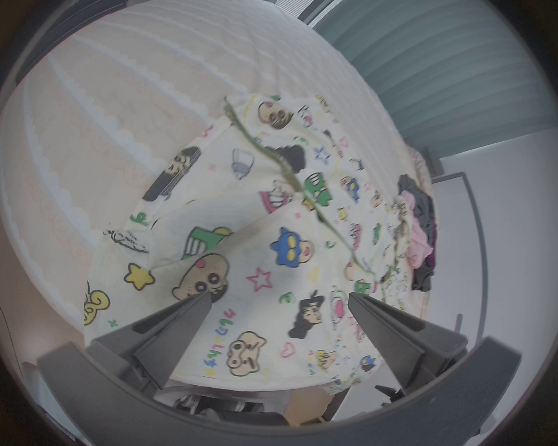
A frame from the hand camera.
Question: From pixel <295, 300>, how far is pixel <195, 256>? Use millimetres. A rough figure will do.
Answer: 118

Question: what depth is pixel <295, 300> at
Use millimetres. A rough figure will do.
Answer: 163

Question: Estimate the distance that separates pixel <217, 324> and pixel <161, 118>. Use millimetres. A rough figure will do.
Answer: 205

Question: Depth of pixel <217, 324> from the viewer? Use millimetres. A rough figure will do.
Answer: 114

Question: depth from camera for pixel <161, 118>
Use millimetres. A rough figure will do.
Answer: 109

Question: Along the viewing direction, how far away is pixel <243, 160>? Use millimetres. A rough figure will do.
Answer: 145

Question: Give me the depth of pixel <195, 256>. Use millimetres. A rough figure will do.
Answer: 115

